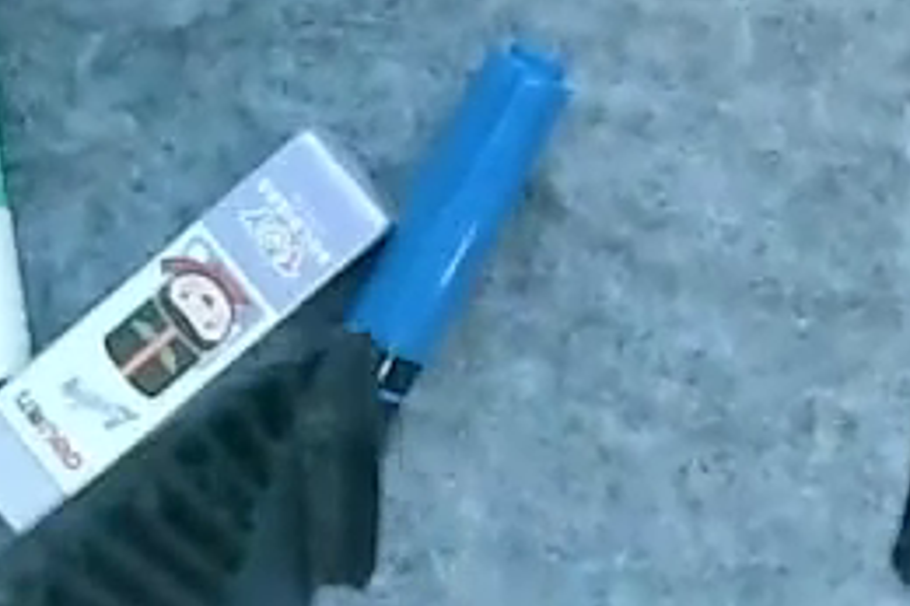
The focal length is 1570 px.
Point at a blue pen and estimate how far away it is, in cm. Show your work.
Pixel: (463, 197)
Edge pixels: (406, 193), (492, 240)
Apparent size = sqrt((492 - 406)^2 + (240 - 193)^2) = 98 px
Physical size: about 1.2 cm
Depth = focal length * physical size / apparent size = 1570 * 1.2 / 98 = 19.2 cm
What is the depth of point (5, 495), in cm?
19.2
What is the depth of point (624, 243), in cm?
19.8
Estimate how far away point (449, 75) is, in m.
0.20
